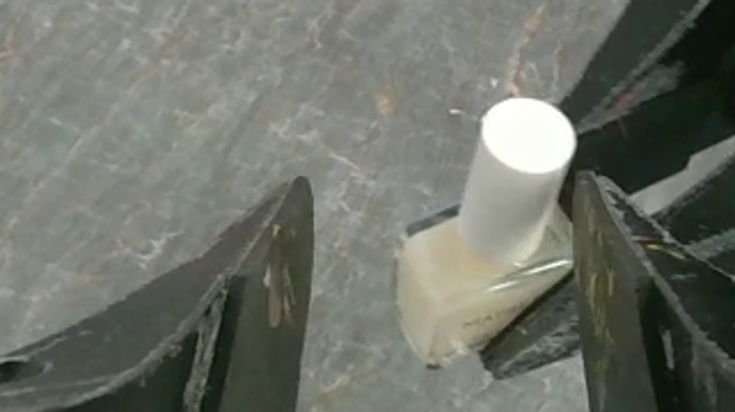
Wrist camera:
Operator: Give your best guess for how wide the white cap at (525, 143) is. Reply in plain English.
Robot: The true width of the white cap at (525, 143) is 0.015 meters.
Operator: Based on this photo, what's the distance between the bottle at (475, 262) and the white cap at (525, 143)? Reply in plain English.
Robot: The actual distance between the bottle at (475, 262) and the white cap at (525, 143) is close to 0.033 meters.
